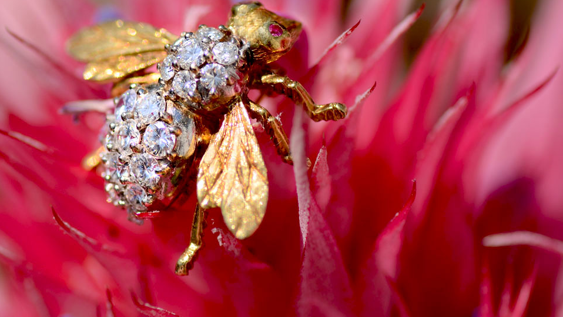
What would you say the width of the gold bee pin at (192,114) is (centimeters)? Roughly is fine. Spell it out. Two centimetres
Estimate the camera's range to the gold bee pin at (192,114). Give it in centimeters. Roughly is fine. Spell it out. Seven centimetres
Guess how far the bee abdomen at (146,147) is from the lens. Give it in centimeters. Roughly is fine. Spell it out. Seven centimetres
